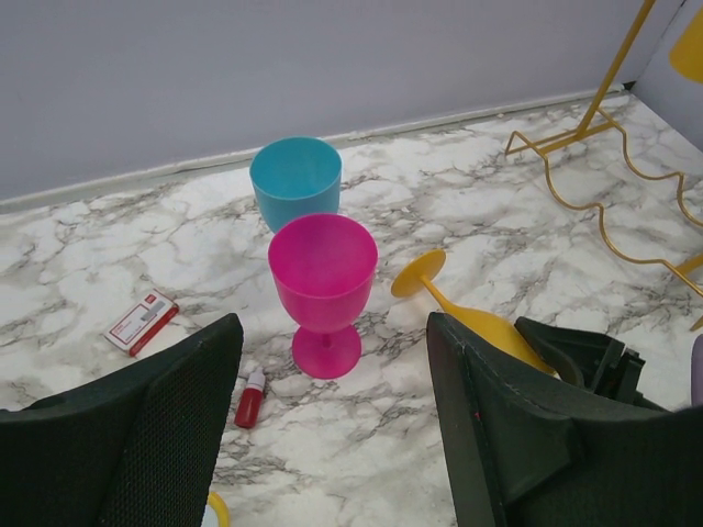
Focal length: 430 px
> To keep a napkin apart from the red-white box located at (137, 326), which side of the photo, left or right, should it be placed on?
right
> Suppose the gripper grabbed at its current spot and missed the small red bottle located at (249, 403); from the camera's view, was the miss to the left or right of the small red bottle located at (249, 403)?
right
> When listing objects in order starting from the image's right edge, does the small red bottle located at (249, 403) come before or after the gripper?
after
